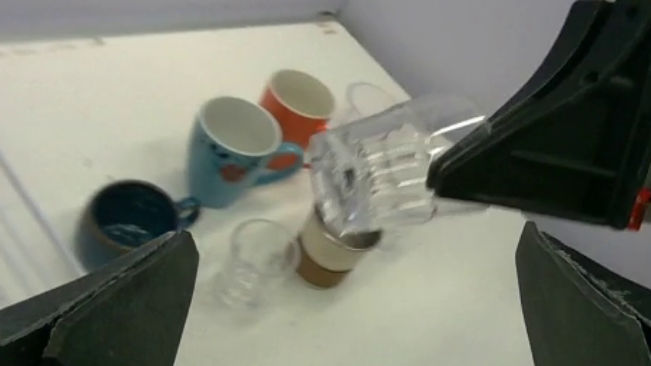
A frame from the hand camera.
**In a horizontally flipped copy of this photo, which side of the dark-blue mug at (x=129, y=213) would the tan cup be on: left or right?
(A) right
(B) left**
B

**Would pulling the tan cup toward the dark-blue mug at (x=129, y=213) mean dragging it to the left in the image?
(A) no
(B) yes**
B

